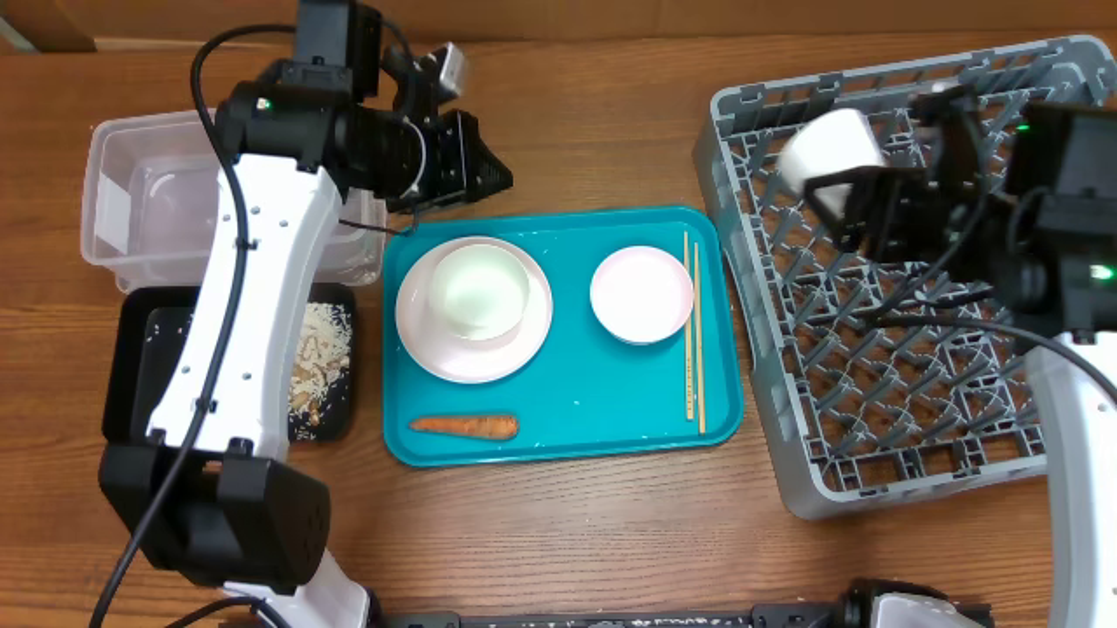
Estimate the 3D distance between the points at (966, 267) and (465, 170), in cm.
37.2
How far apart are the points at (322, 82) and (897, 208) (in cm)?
41.9
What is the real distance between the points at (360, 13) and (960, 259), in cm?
46.0
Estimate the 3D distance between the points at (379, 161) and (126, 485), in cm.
28.5
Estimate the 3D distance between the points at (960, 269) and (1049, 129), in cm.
11.1
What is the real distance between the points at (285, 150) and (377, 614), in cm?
44.1
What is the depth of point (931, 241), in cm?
57.4
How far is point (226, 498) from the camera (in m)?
0.415
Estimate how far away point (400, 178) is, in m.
0.615
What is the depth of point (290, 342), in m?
0.477
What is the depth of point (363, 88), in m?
0.575
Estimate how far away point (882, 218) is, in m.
0.581
